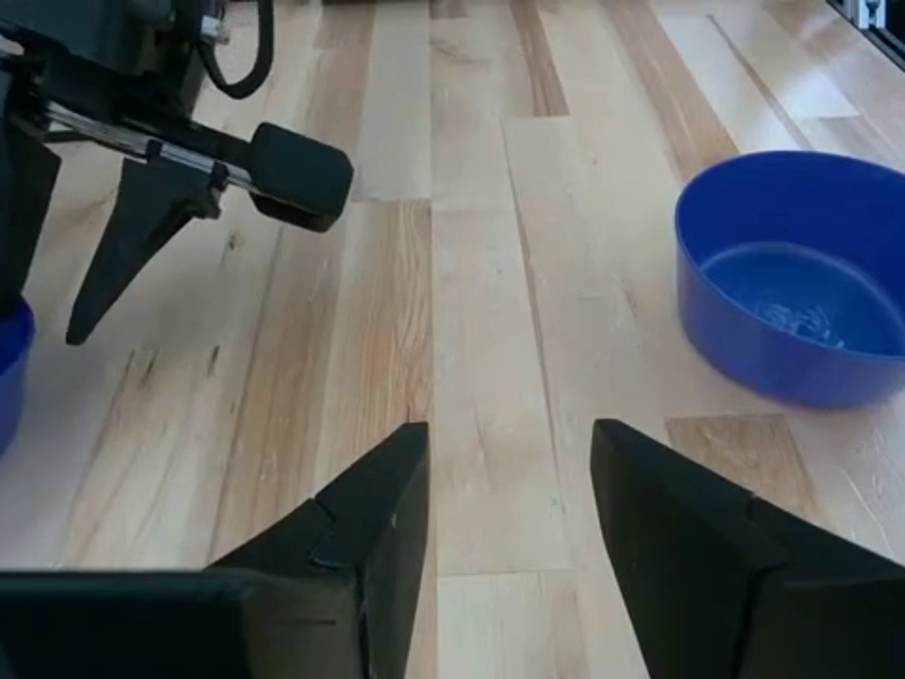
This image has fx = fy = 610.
(1) Please say if the blue bowl located at (853, 280) is on the left or right of the tool.
Solution: Right.
(2) What's the camera depth reading for the blue bowl located at (853, 280) in centimetres? Roughly is fine.
Solution: 28 cm.
